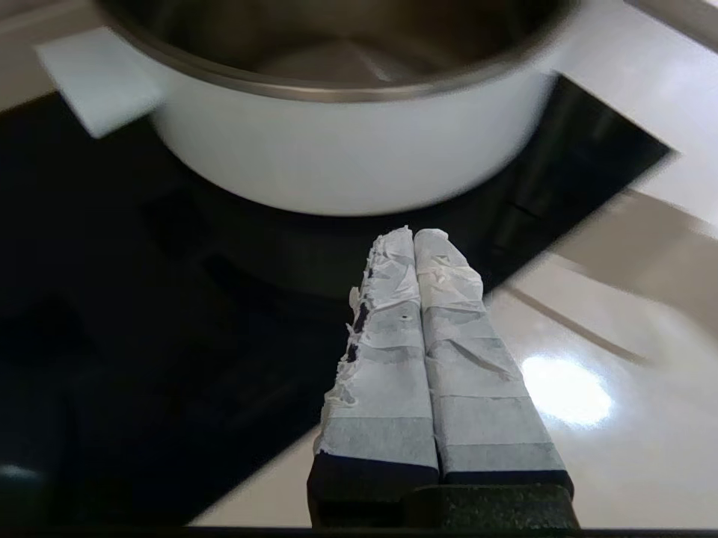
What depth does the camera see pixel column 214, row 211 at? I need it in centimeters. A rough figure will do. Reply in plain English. Looking through the camera, pixel column 214, row 211 is about 34 cm away.
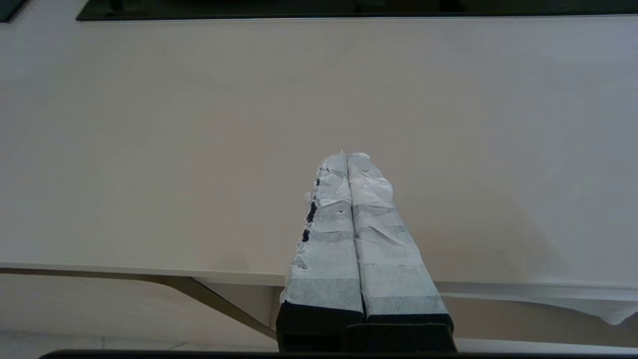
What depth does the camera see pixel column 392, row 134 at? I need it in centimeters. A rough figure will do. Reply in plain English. Looking through the camera, pixel column 392, row 134 is about 27 cm away.
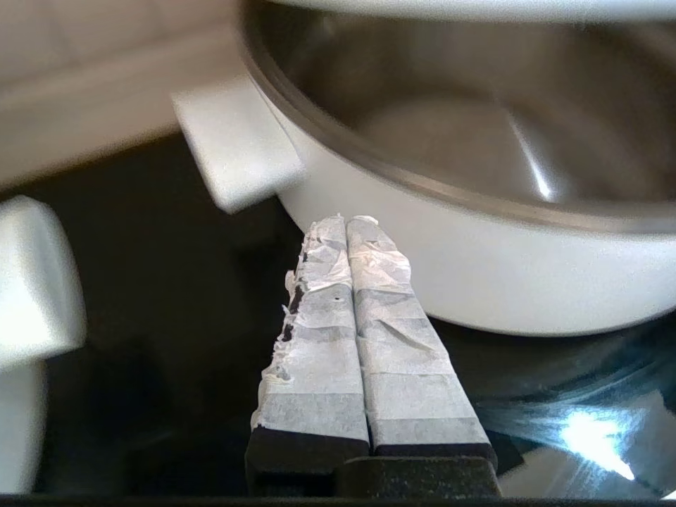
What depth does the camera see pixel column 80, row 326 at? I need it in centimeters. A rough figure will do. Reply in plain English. Looking through the camera, pixel column 80, row 326 is about 26 cm away.
